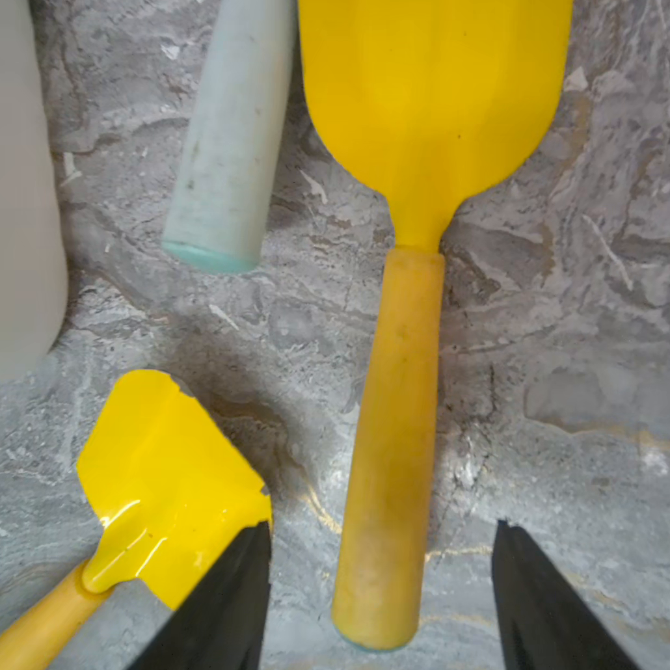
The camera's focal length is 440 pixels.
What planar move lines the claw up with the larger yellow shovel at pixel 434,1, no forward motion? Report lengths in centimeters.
right 1.2 centimetres and up 10.3 centimetres
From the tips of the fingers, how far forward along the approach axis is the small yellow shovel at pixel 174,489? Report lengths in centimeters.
5.3 centimetres
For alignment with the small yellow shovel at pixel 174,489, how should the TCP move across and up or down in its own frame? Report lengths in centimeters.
left 8.0 centimetres and down 4.4 centimetres
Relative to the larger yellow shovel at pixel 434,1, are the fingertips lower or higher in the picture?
lower
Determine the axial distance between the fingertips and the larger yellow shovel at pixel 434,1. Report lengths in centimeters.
7.6 centimetres
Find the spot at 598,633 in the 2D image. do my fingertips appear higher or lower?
higher
